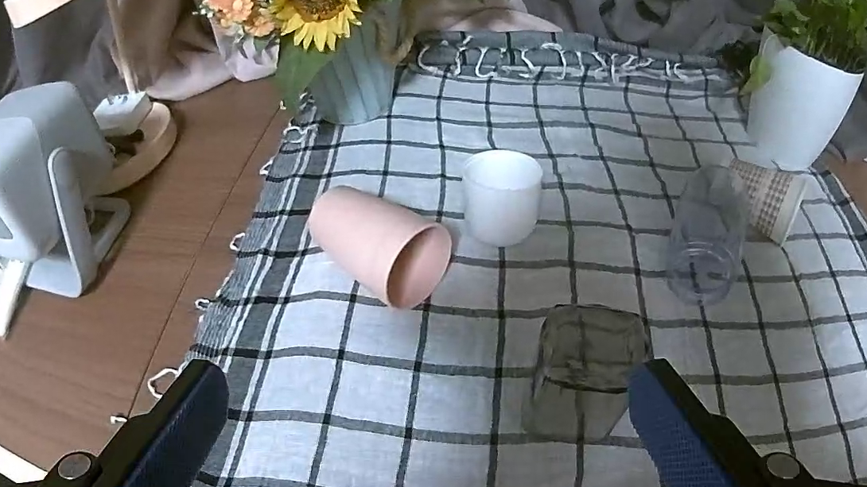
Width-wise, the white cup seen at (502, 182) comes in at 2.4 inches.
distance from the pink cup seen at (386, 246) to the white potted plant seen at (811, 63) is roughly 18.6 inches
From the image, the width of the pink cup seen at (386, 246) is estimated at 2.5 inches.
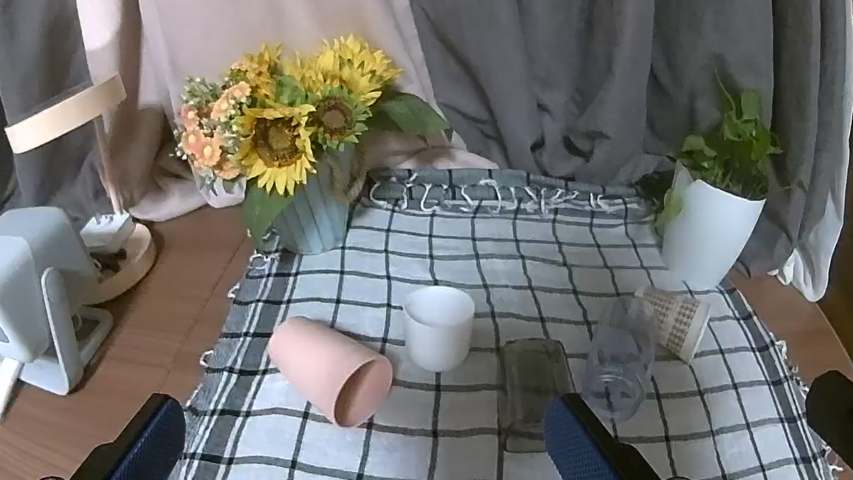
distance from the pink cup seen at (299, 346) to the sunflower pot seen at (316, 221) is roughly 8.5 inches
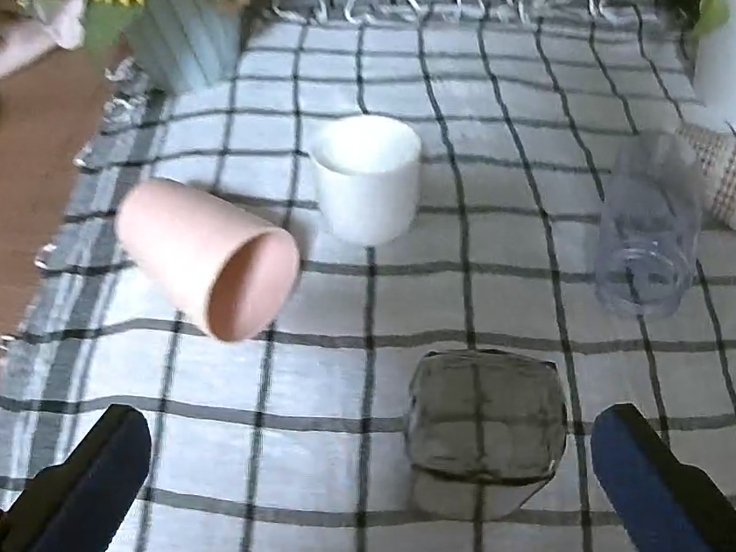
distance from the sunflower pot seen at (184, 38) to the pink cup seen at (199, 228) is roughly 9.1 inches
